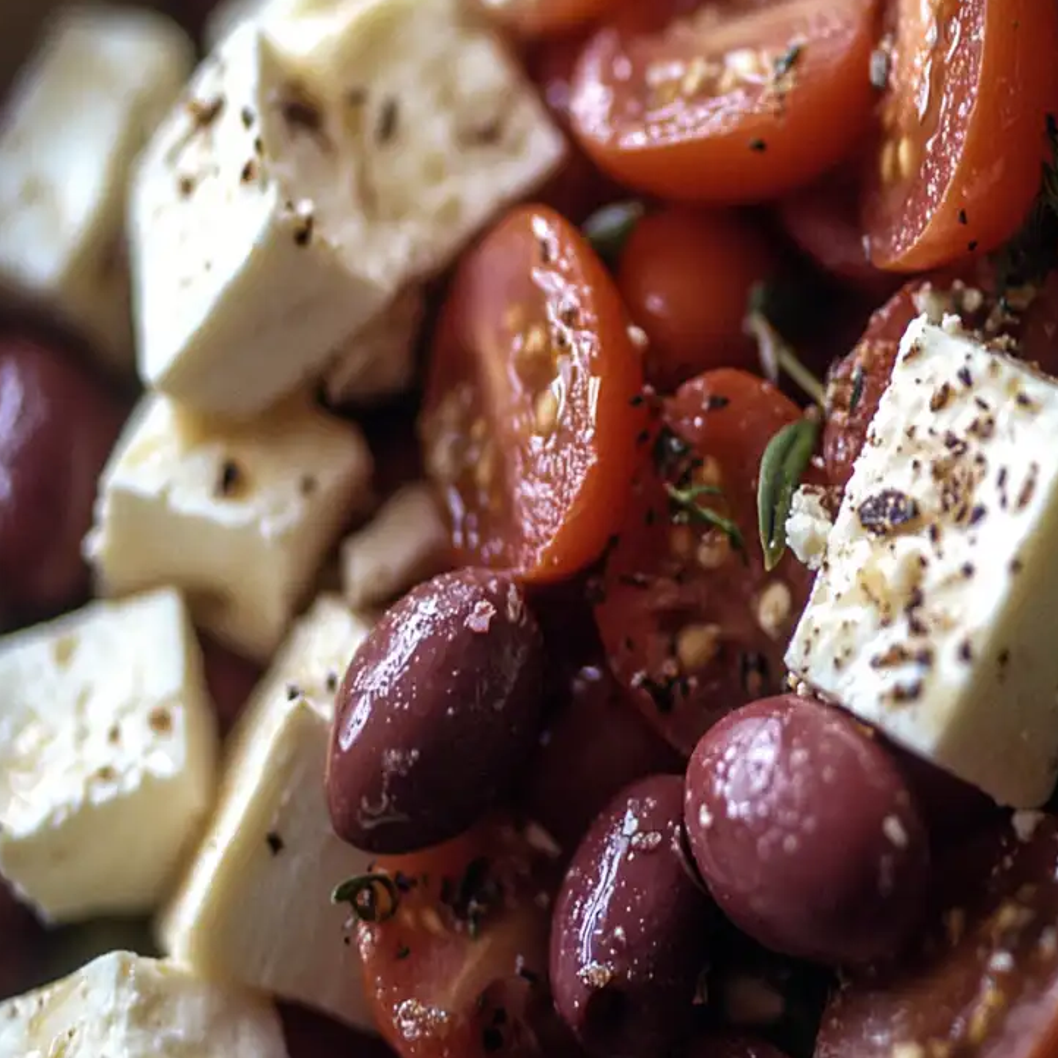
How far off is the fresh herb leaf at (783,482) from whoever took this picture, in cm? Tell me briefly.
Depth: 16.0 cm.
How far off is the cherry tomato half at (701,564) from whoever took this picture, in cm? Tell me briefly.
Depth: 16.5 cm.
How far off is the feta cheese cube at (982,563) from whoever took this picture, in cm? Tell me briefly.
Depth: 14.7 cm.
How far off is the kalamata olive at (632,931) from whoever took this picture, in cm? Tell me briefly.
Depth: 15.0 cm.
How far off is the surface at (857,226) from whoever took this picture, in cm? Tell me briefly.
Depth: 17.0 cm.
